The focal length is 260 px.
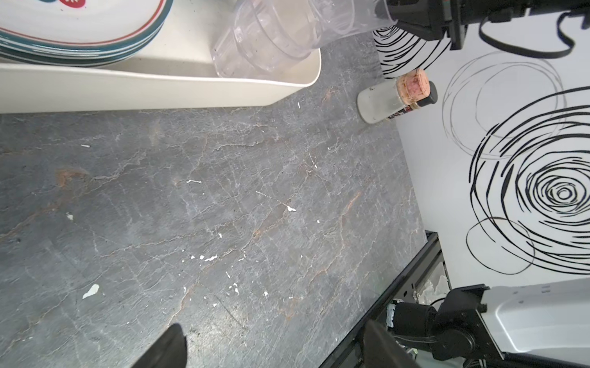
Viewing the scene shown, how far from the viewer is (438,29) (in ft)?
1.052

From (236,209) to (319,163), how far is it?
0.547 ft

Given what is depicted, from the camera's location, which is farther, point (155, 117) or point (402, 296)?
point (402, 296)

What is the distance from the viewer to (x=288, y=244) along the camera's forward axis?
0.332 metres

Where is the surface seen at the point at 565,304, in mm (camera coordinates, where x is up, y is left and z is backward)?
(-120, -286, -299)

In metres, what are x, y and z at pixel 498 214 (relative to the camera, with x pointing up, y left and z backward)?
(-0.063, -0.439, -0.602)

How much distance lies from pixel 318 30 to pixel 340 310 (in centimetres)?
33.2

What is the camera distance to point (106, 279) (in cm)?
19.2

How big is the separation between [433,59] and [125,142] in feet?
2.160

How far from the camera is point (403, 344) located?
422 millimetres

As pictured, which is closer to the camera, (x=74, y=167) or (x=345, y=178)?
(x=74, y=167)

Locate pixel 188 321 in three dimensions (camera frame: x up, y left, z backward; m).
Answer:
(-0.117, 0.097, -0.230)

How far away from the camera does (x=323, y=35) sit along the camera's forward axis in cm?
22.6

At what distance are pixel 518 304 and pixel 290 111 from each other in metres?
0.360

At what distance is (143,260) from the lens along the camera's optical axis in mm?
212

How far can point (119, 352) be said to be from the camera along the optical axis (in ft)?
0.622

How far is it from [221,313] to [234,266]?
0.043 meters

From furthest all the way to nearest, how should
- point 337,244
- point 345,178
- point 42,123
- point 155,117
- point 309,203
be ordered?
point 345,178
point 337,244
point 309,203
point 155,117
point 42,123

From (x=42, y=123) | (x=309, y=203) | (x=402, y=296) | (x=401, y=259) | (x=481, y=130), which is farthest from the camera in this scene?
(x=481, y=130)

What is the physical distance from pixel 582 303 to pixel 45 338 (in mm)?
478

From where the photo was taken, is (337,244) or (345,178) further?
(345,178)

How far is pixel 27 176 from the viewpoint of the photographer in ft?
0.559

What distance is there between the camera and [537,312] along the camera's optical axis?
0.313 metres
